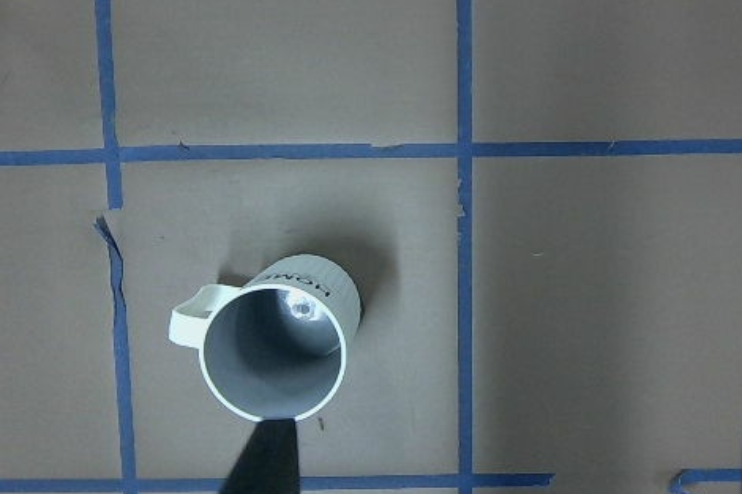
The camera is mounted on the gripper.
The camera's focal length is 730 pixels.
The cup at x=270, y=338 is positioned to the gripper's left.
The forward distance from the fingertips along the gripper's pointing direction to the cup at x=270, y=338 is thirty-four centimetres.
